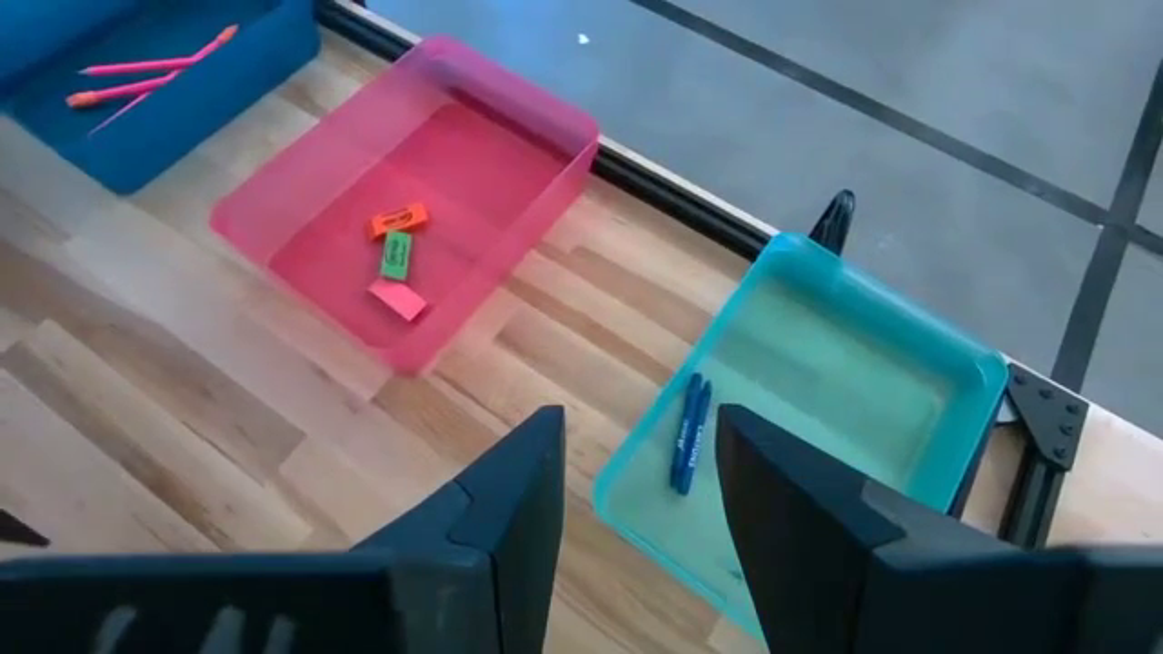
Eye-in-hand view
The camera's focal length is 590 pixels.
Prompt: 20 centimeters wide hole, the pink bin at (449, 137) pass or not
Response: Nope

